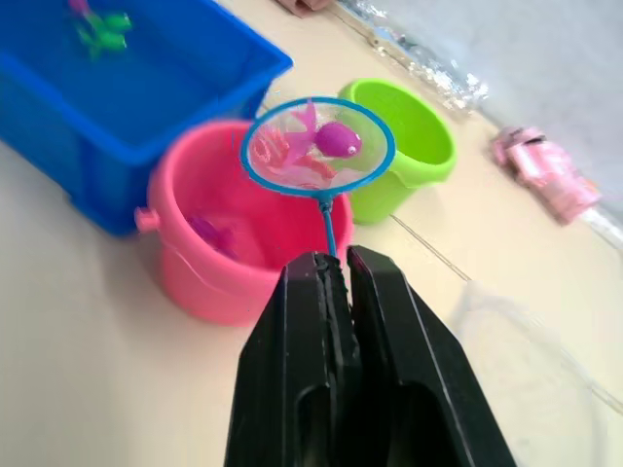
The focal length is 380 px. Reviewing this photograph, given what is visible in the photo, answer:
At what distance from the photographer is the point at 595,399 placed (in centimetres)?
38.3

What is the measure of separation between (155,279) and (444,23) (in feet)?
2.110

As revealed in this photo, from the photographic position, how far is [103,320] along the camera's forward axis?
0.765 feet

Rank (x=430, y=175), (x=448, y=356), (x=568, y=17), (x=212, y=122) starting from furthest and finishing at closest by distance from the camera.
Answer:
(x=568, y=17) > (x=430, y=175) > (x=212, y=122) > (x=448, y=356)

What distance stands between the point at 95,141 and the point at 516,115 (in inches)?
27.11

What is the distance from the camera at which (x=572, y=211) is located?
58.0 cm

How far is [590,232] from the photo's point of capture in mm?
628

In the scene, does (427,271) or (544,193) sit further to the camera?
(544,193)

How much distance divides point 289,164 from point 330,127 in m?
0.028

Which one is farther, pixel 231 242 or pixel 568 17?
pixel 568 17

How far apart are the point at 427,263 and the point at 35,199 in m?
0.345

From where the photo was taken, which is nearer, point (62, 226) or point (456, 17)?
point (62, 226)

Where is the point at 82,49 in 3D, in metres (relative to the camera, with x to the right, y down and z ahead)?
(-0.209, -0.165, 0.341)

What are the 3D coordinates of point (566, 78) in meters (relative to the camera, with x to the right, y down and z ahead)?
(0.414, -0.250, 0.618)

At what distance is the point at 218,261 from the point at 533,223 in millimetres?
520

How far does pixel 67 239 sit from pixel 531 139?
672 mm

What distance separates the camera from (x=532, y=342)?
1.281ft

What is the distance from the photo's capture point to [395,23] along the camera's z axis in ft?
2.235

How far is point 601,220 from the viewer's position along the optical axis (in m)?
0.646

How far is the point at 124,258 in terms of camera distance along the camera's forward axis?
0.262m

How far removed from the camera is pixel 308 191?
18.7 cm

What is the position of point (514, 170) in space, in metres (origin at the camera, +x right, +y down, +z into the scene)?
(0.331, -0.099, 0.623)

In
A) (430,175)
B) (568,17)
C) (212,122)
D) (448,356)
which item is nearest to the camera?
(448,356)
